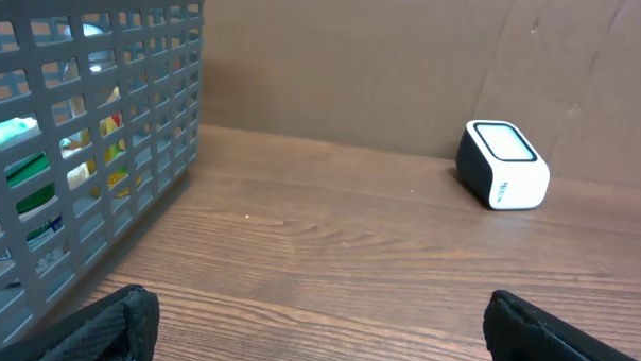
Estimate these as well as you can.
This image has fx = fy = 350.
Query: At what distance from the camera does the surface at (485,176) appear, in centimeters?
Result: 47.2 cm.
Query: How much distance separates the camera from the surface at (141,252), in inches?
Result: 13.4 in.
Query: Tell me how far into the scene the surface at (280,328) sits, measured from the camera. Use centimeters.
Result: 28.1 cm.
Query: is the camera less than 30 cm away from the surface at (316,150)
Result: No.
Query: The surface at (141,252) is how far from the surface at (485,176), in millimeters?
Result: 432 mm.
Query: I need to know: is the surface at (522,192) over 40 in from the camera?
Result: No.
